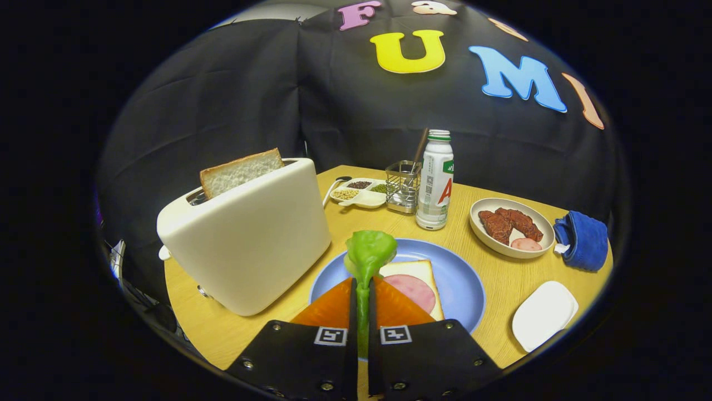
1. Depth-wise, point <255, 254> or point <435, 92>: which comes first?
Point <255, 254>
2. How far into the scene is point <308, 200>, counting from the camera?
Approximately 0.235 m
3. Work out how far point <370, 146> is from the camera's viewpoint.
Approximately 0.712 m
4. How far off is point <384, 121> from whoever took this picture?
Approximately 0.623 m
5. How much distance separates the camera from point <454, 296>?
Approximately 0.183 m
6. Compute the depth of point <454, 99> in camera coordinates.
Approximately 0.445 m
7. Judging from the image, how far is point <454, 99> from point <454, 296>?
Approximately 0.636 m
